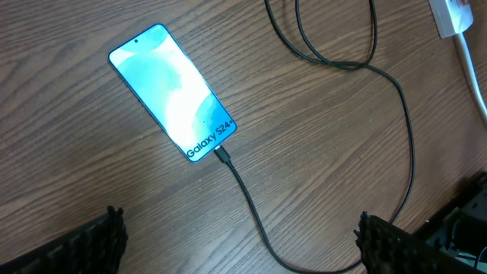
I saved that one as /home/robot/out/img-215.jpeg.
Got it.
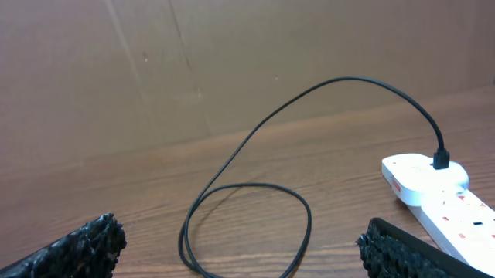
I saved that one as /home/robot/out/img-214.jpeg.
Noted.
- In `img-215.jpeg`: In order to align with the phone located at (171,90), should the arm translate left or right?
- Hmm, left.
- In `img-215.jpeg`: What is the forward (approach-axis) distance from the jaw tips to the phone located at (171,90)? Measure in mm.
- 214 mm ahead.
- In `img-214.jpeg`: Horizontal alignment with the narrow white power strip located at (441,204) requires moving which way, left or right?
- Right, no doubt.
